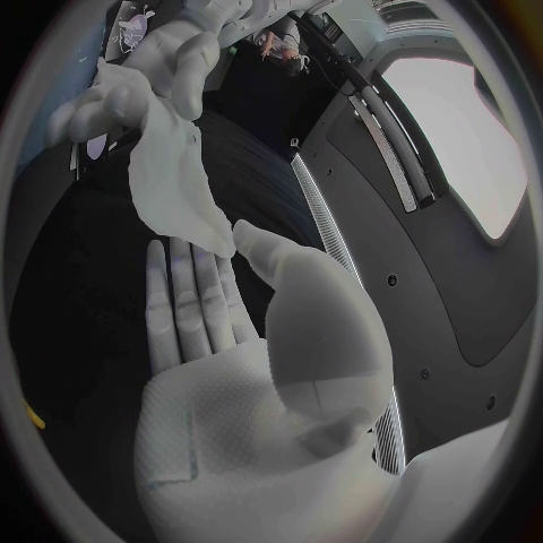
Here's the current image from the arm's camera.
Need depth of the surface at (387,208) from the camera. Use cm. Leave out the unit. 114.7
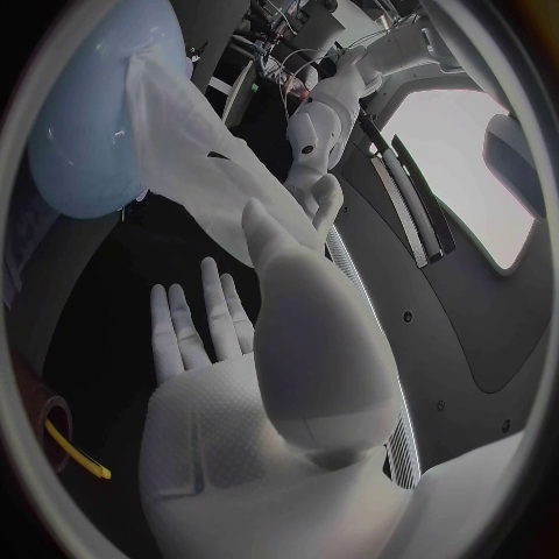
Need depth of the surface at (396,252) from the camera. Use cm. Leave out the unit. 129.8
